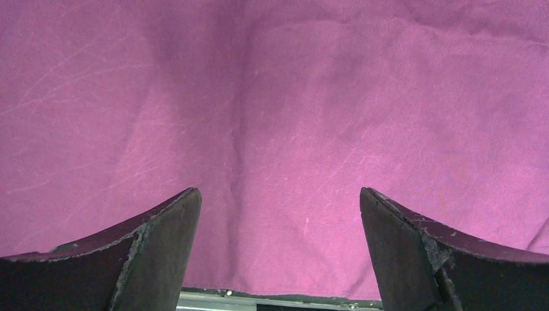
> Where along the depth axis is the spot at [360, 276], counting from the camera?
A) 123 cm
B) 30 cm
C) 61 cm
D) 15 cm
B
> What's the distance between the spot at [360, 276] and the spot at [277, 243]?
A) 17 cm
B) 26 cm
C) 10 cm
C
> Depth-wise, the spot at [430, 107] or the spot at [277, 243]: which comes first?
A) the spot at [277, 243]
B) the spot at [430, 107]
B
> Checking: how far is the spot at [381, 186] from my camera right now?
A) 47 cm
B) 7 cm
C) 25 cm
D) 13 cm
C
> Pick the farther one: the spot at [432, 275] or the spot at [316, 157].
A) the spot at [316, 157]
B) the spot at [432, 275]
A
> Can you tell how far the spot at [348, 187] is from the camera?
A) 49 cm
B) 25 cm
B
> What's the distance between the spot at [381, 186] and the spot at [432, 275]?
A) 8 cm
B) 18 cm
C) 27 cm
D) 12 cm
B
